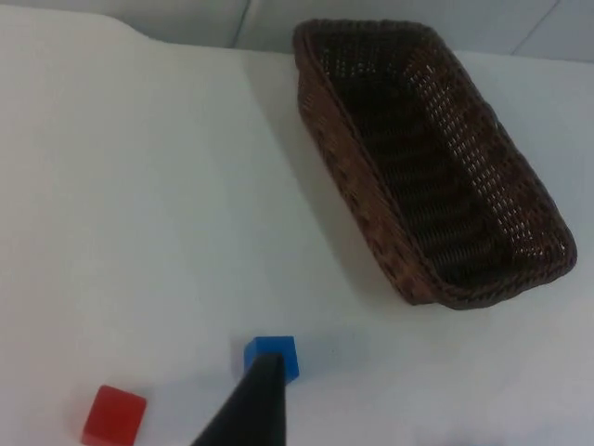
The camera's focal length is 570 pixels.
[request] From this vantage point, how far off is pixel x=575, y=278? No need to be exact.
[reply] 0.60 metres
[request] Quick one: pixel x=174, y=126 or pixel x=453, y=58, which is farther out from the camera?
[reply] pixel x=453, y=58
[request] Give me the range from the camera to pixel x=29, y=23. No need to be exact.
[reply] 0.49 metres
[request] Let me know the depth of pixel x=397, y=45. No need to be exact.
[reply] 0.59 metres
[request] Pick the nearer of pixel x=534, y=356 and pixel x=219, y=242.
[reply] pixel x=219, y=242
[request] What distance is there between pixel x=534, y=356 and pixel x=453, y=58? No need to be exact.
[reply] 0.31 metres
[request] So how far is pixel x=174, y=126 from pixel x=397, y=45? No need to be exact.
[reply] 0.25 metres
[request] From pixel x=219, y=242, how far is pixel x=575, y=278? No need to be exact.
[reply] 0.38 metres
